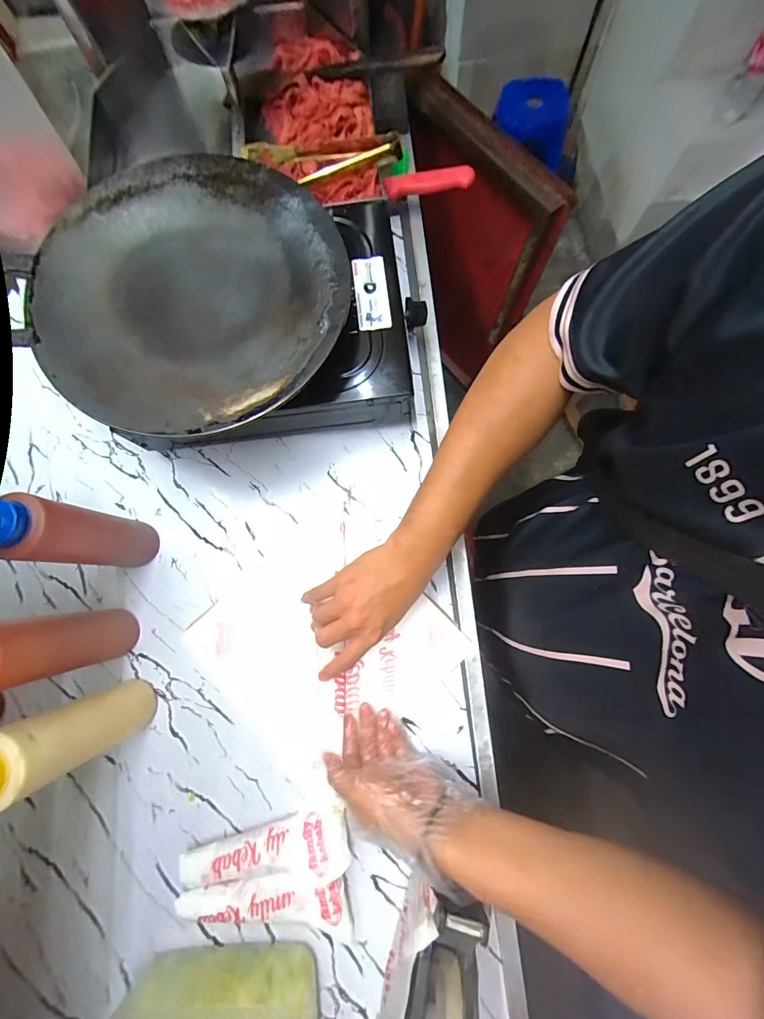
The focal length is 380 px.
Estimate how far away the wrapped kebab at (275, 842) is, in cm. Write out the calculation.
Endpoints: (179, 878), (348, 837)
Physical size ≈ 18.6 cm
Size in pixels = √((348 - 179)² + (878 - 837)²) = 174 px
Depth = focal length · physical size / size in pixels = 380 · 18.6 / 174 = 40.6 cm
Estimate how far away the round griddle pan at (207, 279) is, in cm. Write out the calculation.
Endpoints: (24, 298), (350, 295)
Physical size ≈ 34.8 cm
Size in pixels = √((350 - 24)² + (298 - 295)²) = 326 px
Depth = focal length · physical size / size in pixels = 380 · 34.8 / 326 = 40.6 cm
